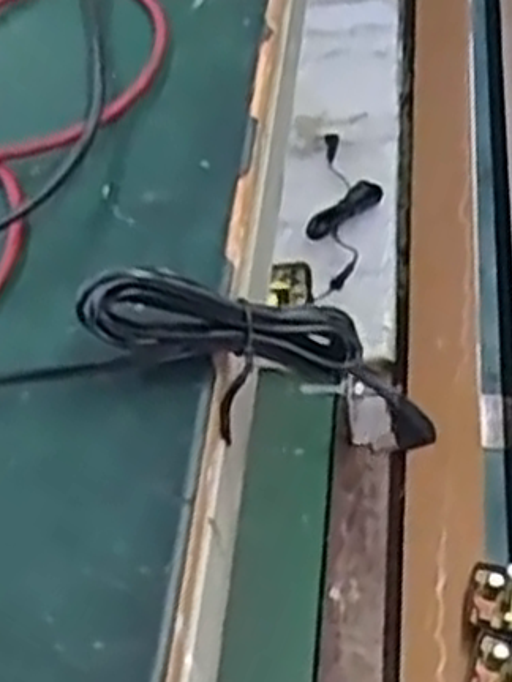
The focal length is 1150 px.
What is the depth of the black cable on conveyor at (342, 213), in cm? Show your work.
Endpoints: (336, 133), (318, 298)
Actual span ≈ 13.6 cm
Apparent span = √((336 - 318)² + (298 - 133)²) = 166 px
Depth = focal length · actual span / apparent span = 1150 · 13.6 / 166 = 94.2 cm
